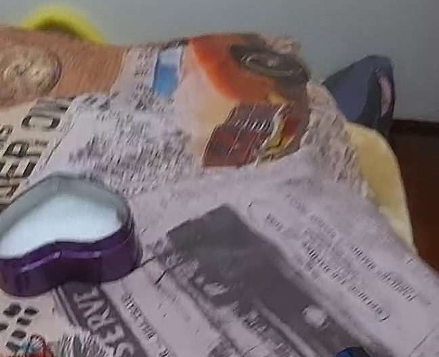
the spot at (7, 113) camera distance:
16.4 inches
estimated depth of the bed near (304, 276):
10.1 inches
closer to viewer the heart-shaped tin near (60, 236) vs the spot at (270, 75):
the heart-shaped tin near (60, 236)
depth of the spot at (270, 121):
19.3 inches
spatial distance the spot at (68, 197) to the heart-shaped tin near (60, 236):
1.7 inches
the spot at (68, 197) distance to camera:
11.6 inches
